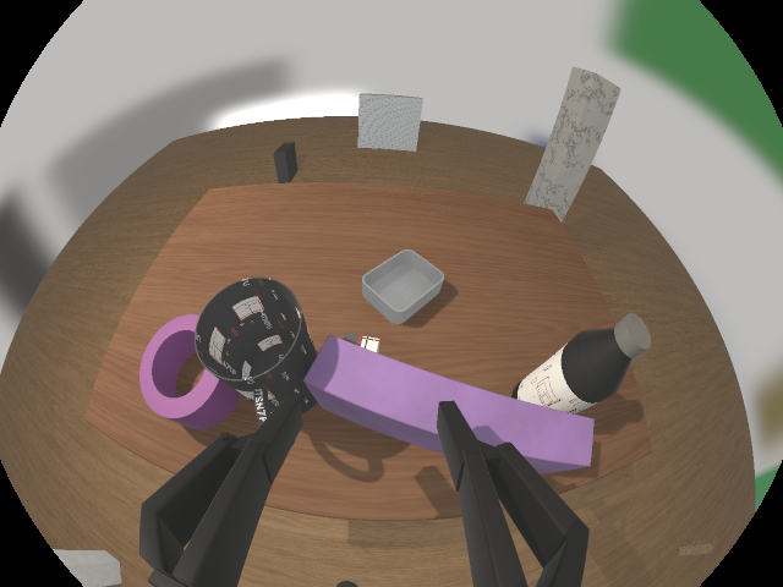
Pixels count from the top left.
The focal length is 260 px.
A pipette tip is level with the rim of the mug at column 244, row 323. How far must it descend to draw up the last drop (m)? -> about 0.106 metres
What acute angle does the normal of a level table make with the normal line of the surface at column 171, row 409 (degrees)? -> about 0 degrees
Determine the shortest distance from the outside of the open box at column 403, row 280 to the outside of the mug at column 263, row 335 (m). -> about 0.091 metres
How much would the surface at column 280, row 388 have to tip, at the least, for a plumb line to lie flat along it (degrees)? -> about 0 degrees
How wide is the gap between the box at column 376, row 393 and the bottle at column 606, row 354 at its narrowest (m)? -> about 0.008 metres
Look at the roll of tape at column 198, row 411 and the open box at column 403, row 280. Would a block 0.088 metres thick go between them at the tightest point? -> yes
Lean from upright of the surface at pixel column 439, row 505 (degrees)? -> about 90 degrees
